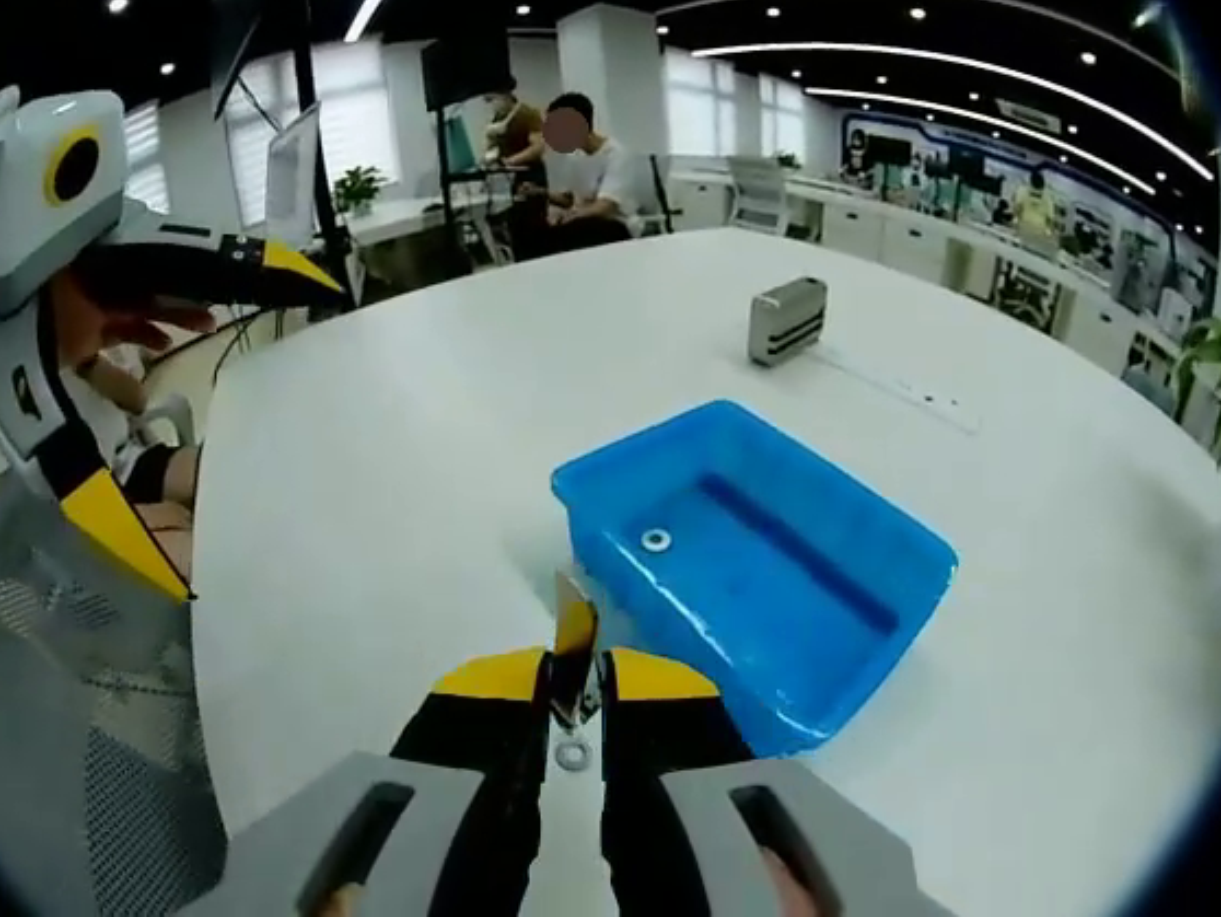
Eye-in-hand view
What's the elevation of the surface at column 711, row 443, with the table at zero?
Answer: It's 3.0 cm up.
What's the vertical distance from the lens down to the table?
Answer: It's 19.2 cm up.
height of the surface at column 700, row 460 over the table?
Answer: Its height is 2.1 cm.
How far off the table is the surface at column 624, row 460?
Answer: It's 4.6 cm up.
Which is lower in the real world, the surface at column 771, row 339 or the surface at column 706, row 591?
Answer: It's the surface at column 706, row 591.
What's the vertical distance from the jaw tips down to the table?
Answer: I'd estimate 7.2 cm.
